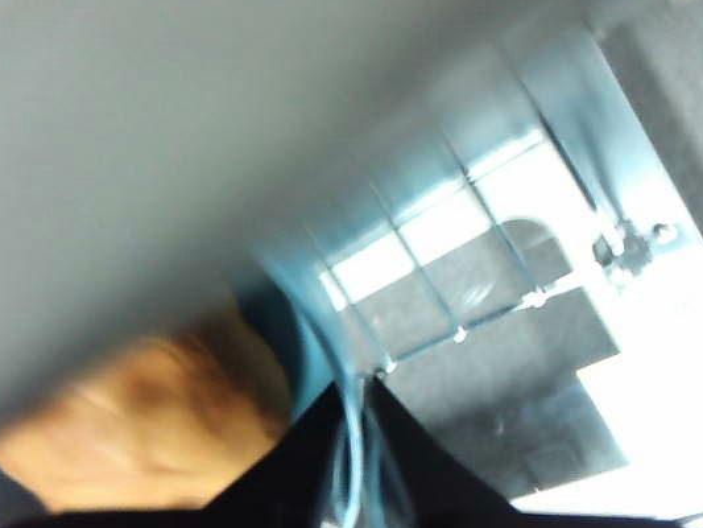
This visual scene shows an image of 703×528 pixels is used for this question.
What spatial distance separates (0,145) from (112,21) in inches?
1.44

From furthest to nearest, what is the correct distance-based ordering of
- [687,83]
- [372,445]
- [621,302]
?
1. [621,302]
2. [687,83]
3. [372,445]

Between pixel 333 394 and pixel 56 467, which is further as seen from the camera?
pixel 56 467

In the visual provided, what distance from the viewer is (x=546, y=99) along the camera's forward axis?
0.204 m

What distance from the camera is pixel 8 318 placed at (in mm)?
139

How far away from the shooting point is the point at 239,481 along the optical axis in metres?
0.087

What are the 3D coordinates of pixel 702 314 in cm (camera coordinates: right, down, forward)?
(12.3, 1.8, 20.8)

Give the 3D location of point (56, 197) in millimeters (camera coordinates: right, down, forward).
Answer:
(-62, -14, 128)

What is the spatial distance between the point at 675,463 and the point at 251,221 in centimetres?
19.7

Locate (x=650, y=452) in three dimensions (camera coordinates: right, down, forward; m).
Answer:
(0.118, 0.074, 0.231)

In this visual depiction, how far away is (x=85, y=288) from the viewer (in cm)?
13.5

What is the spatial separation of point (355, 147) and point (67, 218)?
6.4cm

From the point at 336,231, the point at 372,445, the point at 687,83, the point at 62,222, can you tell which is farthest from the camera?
the point at 336,231

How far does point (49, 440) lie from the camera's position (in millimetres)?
144

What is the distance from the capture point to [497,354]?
0.792 feet

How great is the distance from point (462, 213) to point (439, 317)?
0.150ft

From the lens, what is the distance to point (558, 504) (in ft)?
0.831

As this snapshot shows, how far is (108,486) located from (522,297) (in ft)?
0.517

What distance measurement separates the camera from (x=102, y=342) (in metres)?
0.140

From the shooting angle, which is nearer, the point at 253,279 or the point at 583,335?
the point at 253,279

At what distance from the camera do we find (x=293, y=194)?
133 mm

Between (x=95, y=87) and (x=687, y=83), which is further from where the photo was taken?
(x=687, y=83)

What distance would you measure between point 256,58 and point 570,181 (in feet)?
0.438
